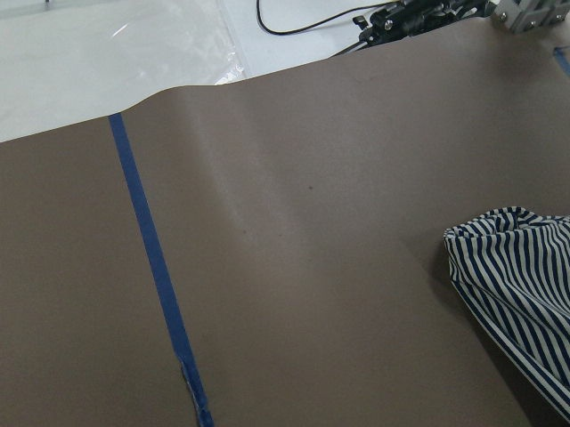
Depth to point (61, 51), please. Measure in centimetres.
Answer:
49.1 centimetres
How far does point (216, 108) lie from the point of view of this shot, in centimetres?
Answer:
33.8 centimetres
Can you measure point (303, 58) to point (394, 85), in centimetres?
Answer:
18.9 centimetres
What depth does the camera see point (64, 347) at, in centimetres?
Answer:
25.3 centimetres
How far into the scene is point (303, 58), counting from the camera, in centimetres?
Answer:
51.6 centimetres
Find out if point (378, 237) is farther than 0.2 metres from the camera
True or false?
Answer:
true
